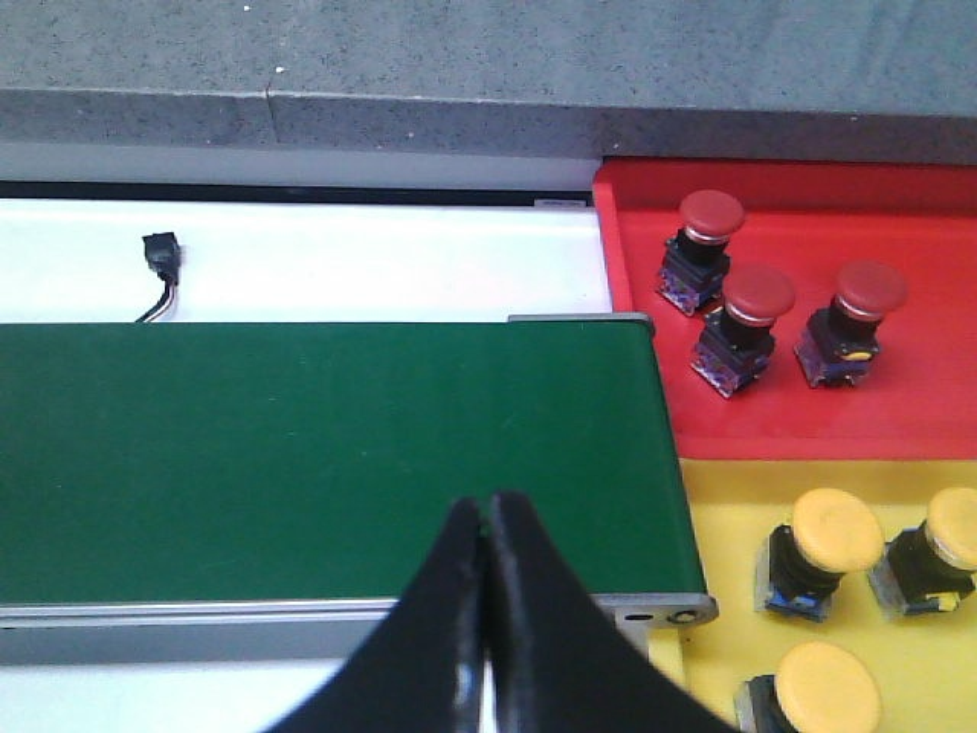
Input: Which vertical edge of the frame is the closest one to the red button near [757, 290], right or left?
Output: right
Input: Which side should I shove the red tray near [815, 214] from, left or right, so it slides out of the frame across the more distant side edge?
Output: right
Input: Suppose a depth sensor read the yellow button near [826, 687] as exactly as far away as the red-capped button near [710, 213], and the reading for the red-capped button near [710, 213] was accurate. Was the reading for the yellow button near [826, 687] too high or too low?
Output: too high
